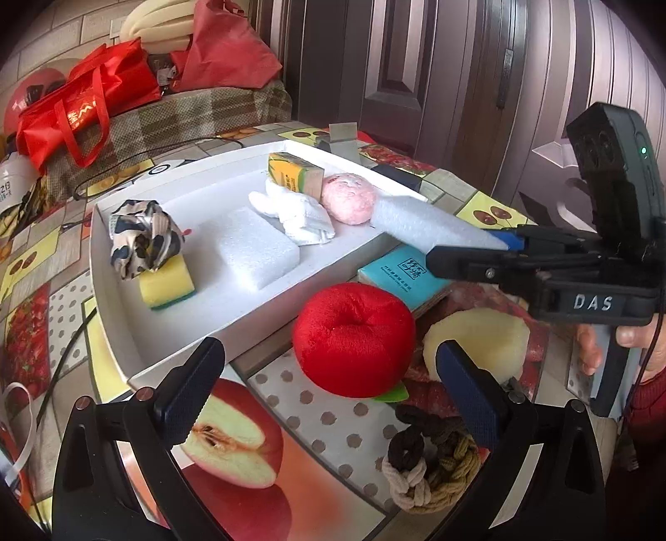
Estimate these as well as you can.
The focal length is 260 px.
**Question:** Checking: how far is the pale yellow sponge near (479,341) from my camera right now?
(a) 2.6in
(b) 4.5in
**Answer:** b

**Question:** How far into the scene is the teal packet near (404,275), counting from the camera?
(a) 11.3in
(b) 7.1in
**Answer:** b

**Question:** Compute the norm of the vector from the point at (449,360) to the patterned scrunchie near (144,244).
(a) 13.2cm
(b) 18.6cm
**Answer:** b

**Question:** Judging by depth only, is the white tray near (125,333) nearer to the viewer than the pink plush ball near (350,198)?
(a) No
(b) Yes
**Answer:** b

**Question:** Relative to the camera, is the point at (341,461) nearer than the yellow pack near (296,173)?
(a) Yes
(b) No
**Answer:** a

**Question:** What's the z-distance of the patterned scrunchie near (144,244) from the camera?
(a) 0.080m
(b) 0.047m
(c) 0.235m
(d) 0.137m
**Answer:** d

